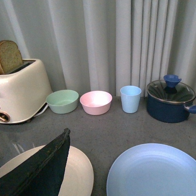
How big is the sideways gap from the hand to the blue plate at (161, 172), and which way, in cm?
8.4 cm right.
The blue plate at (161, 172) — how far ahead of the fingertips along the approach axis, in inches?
6.8 in.
